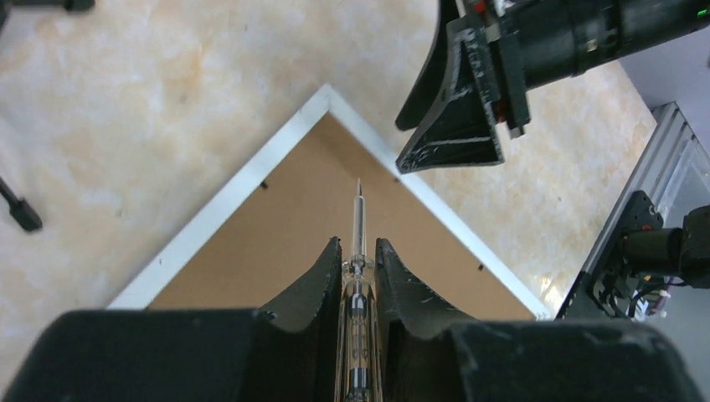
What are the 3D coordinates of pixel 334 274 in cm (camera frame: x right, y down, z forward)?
(-0.8, 2.1, 10.6)

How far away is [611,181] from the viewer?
20.41 inches

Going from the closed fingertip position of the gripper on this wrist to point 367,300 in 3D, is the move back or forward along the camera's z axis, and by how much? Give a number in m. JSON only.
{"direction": "back", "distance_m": 0.034}

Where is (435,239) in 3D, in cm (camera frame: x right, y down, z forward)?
(7.5, 3.8, 36.2)

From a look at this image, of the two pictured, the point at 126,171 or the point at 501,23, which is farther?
the point at 126,171

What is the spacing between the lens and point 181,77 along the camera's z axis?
28.9 centimetres

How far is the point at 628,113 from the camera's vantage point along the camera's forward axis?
22.05 inches

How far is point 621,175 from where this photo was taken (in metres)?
0.53

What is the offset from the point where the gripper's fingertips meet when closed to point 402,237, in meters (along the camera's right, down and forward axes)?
(0.039, 0.015, 0.195)

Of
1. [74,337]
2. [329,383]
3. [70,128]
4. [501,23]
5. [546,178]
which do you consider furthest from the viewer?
[546,178]

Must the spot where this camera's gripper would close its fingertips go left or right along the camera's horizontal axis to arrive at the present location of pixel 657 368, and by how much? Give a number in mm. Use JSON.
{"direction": "right", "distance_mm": 26}

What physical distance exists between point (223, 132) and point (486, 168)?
28.4cm

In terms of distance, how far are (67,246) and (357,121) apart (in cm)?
24.4

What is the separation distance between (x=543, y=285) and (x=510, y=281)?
0.212 feet

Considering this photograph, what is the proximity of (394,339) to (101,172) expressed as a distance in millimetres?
276

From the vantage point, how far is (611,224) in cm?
50.2

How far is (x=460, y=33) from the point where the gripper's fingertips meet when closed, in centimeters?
13.1

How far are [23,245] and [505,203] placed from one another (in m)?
0.43

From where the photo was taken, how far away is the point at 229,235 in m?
0.28

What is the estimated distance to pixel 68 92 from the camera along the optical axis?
25.6 cm

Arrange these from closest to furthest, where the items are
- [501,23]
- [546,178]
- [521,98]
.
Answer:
[501,23] → [521,98] → [546,178]

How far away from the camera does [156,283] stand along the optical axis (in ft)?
0.83

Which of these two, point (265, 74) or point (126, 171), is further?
point (265, 74)

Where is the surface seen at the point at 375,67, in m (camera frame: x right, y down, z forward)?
(0.015, -0.137, 0.370)

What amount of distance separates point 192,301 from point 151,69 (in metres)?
0.18

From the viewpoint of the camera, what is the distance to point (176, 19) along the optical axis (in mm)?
293

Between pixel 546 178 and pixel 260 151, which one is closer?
pixel 260 151
